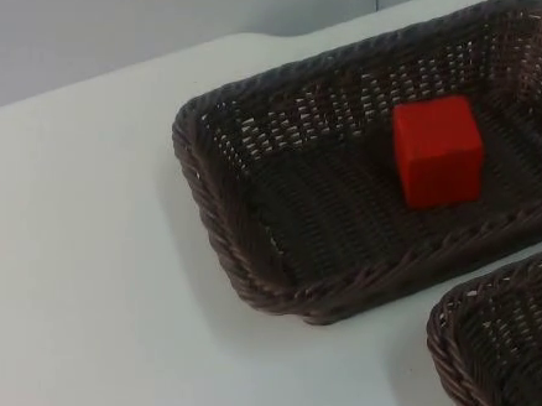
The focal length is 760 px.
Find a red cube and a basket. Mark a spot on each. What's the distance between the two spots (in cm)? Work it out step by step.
Red cube: pixel (437, 134), depth: about 48.1 cm
Basket: pixel (286, 150), depth: about 54.6 cm
Difference across the image: about 10.3 cm
Depth difference = 54.6 - 48.1 = 6.5 cm
Total distance = sqrt(difference across the image^2 + depth difference^2) = sqrt(10.3^2 + 6.5^2) = 12.2 cm
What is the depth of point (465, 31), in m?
0.550
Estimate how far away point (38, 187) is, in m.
0.569
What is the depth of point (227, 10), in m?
0.641
